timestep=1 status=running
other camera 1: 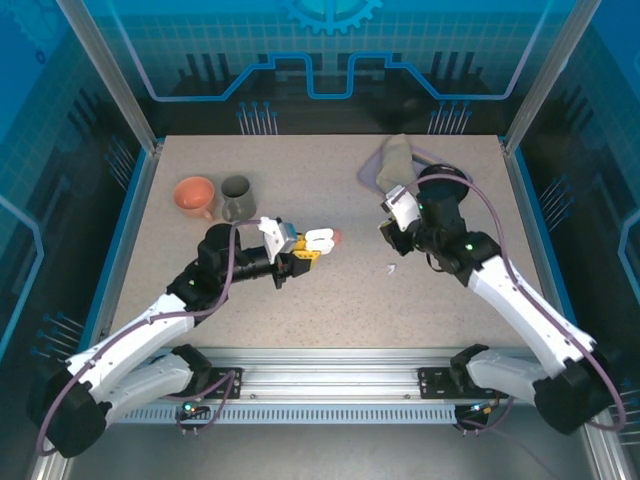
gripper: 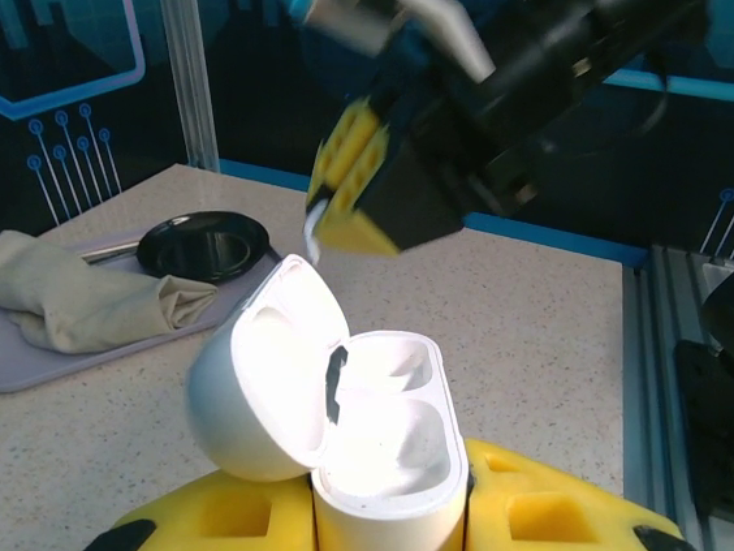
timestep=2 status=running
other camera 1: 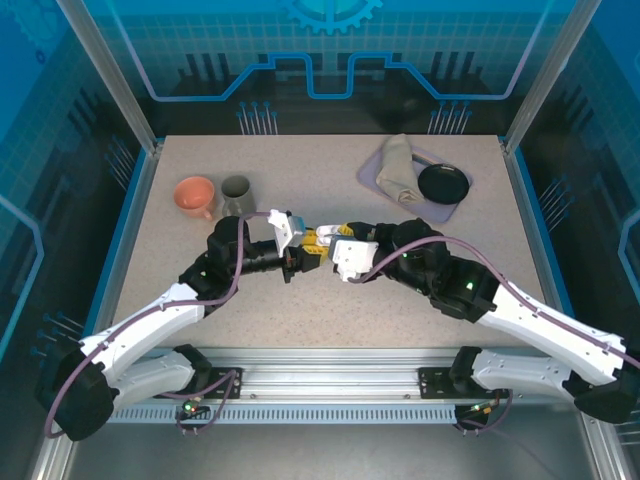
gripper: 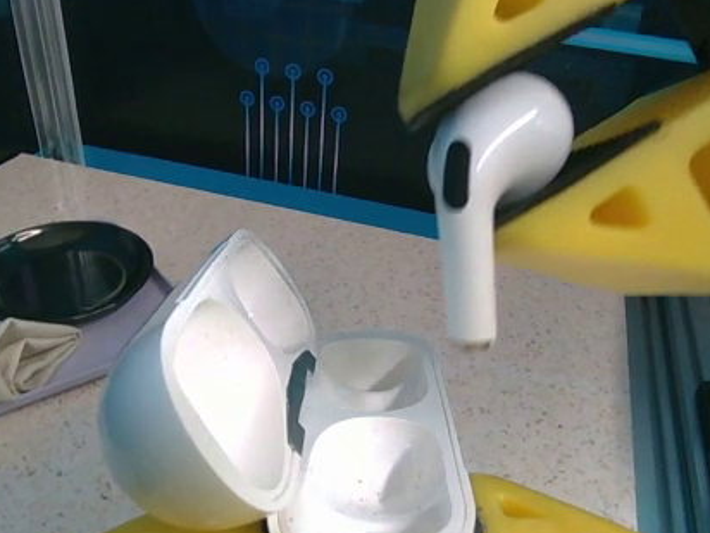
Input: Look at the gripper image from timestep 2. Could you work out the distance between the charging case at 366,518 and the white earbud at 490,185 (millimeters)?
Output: ~38 millimetres.
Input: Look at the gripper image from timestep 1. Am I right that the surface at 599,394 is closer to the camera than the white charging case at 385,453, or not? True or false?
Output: False.
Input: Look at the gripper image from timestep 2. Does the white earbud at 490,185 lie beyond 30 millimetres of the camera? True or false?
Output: True.
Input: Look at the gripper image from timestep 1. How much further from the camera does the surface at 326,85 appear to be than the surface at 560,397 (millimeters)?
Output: ~304 millimetres.
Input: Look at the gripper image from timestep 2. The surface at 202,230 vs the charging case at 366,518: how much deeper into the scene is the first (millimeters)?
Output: ~619 millimetres.
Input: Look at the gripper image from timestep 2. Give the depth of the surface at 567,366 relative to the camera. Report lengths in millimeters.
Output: ~541 millimetres.
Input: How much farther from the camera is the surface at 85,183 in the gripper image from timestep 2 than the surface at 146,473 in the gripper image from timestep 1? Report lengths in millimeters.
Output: 374 millimetres.
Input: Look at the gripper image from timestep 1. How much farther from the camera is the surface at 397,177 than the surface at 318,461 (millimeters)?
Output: ~151 millimetres.
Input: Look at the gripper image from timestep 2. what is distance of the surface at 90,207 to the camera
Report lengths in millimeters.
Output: ~710 millimetres.
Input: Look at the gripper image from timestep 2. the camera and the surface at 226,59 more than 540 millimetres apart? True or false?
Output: True.
